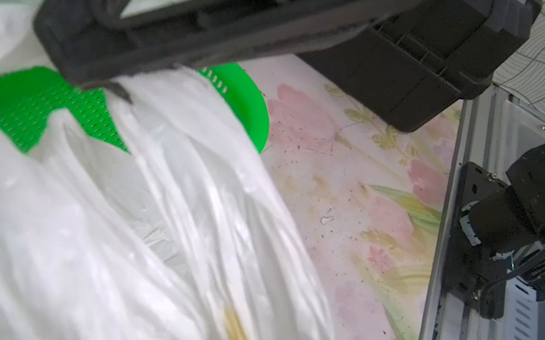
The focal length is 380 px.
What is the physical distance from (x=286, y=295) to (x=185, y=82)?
0.175 ft

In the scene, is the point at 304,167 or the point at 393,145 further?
the point at 393,145

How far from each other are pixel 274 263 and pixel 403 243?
42.4 centimetres

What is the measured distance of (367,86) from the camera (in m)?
0.56

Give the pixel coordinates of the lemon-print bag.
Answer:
[107, 272]

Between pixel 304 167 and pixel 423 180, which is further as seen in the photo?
pixel 423 180

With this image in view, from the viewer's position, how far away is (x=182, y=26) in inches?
3.09

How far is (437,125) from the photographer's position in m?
0.62

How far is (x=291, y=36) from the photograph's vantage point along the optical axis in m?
0.09

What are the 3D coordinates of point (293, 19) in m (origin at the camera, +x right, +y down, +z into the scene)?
(0.003, -0.027, 0.077)

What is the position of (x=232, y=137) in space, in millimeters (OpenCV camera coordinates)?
(-11, -7, 94)

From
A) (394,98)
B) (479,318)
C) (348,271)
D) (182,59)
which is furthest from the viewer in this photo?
(394,98)

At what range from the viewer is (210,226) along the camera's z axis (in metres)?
0.09

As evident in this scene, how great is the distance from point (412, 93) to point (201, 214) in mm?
492

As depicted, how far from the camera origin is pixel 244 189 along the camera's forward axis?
9.3cm

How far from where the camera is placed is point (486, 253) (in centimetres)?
49.9

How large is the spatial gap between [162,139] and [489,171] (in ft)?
2.04

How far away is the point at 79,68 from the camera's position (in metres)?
0.07
